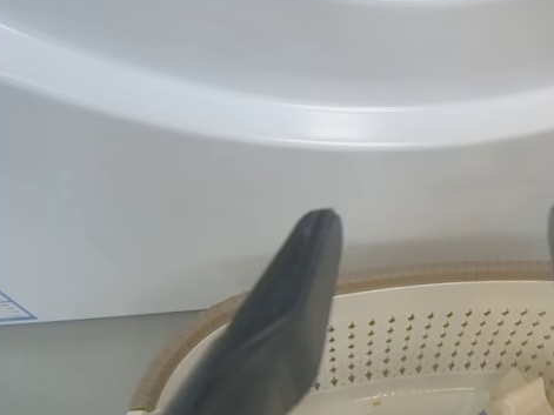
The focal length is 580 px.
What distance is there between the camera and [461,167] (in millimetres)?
287

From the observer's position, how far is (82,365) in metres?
0.472

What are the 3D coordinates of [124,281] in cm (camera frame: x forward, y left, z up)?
(40.8, 9.0, -4.3)

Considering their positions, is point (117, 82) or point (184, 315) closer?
point (117, 82)

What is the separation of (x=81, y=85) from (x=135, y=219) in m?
0.100

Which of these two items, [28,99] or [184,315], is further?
[184,315]

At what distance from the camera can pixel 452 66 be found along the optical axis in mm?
245

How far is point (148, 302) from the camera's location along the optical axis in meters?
0.446

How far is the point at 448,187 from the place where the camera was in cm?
30.5

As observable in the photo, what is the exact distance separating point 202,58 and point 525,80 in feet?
0.466

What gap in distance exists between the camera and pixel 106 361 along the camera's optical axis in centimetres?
47.0

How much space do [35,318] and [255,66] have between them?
0.286 m

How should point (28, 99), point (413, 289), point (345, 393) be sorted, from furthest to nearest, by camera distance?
point (345, 393), point (413, 289), point (28, 99)

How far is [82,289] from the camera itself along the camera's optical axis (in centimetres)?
41.7

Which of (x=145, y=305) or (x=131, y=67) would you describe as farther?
(x=145, y=305)

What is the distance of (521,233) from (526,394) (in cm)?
10.0

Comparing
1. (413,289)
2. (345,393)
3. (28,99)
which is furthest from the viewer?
(345,393)

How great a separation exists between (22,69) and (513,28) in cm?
18.7

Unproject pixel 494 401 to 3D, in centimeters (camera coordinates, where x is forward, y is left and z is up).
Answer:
(36.2, -13.3, -12.4)

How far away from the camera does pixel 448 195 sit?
0.315 meters

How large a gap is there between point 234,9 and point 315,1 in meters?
0.030

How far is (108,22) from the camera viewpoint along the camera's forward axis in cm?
23.1

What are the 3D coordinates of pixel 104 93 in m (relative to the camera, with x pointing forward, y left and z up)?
(0.249, 0.065, 0.045)
